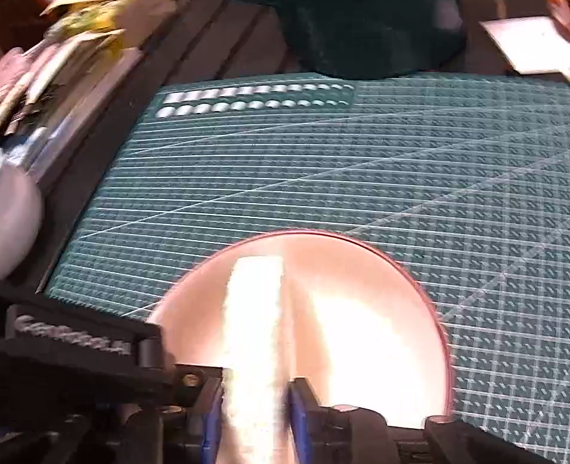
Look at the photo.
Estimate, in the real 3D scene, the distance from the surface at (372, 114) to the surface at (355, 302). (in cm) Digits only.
17.0
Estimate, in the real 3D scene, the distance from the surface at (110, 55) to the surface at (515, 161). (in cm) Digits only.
39.6
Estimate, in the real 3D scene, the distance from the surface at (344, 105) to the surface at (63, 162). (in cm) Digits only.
26.2
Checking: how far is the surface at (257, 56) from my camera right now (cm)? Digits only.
37.3
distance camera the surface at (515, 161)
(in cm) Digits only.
23.1
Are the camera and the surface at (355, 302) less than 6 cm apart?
No.
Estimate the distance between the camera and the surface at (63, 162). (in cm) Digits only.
37.9
